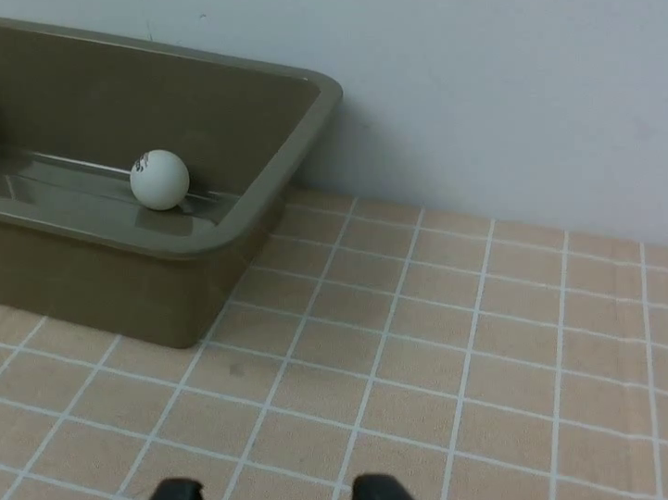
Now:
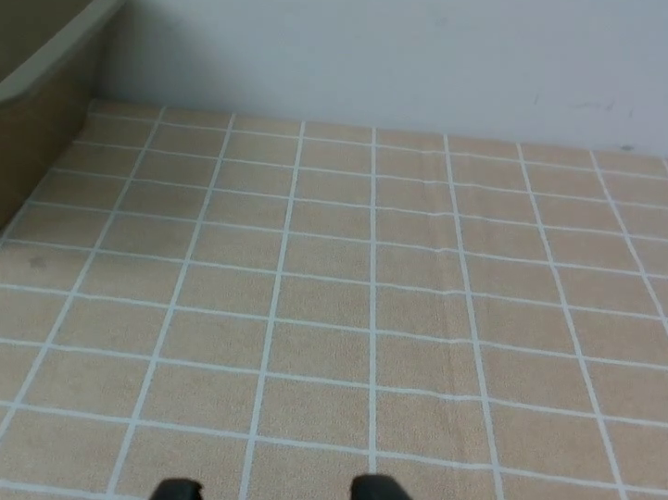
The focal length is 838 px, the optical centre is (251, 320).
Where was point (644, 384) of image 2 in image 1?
out of view
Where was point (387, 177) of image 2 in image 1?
[577, 291]
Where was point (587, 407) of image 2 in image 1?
out of view
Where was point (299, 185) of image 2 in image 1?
[485, 296]
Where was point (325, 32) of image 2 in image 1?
[524, 139]
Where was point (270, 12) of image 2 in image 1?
[469, 118]
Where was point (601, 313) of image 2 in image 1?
out of view
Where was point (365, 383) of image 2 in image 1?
out of view
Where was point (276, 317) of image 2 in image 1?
[456, 449]
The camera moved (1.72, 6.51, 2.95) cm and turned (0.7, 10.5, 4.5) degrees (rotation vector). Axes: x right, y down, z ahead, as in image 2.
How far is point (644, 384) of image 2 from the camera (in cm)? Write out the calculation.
Same point in image 1: out of view, so can't triangulate
Depth by eye ≈ 37.3 cm
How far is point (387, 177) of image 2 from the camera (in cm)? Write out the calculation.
Same point in image 1: (577, 291)
Lens distortion: small
With the camera's turn undone = (577, 291) rotated by (-0.7, -10.5, -4.5) degrees = (408, 284)
Parallax in y = 284 - 177 = 107 px
Pixels from centre = 284 - 320 = -36 px
Depth = (focal length * move down - pixels from centre * move ahead) / parallax = (838 * 6.51 - (-36) * 2.95) / 107 = (5455.38 - (-106.2)) / 107 = 5561.58 / 107 = 52.0 cm
